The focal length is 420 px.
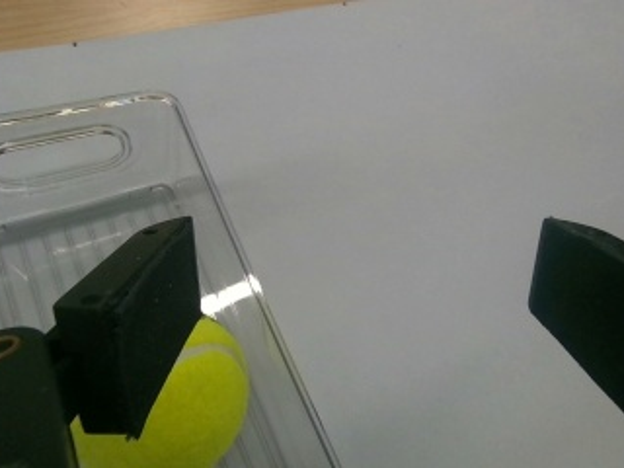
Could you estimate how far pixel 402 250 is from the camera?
0.878 feet

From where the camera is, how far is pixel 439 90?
332 millimetres

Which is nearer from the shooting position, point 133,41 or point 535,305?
point 535,305

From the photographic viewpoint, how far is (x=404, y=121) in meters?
0.309

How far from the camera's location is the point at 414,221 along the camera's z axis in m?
0.278

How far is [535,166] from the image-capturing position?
1.073 feet

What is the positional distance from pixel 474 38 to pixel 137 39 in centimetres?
27.8

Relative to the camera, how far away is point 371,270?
0.843 feet

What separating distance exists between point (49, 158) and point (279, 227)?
12.9cm

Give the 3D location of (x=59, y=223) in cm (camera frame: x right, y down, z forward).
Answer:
(-12.9, -0.6, 21.8)

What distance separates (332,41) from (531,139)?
178 millimetres

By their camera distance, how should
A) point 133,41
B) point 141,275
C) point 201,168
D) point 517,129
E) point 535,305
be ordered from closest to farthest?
1. point 141,275
2. point 535,305
3. point 201,168
4. point 133,41
5. point 517,129

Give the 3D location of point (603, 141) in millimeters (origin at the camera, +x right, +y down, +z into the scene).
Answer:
(255, -81, 362)

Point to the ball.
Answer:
(192, 400)

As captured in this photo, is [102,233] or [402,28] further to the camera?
[402,28]

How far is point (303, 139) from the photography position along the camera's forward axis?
0.922 feet

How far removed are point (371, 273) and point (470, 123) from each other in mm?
158

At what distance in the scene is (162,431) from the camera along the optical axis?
14.8cm
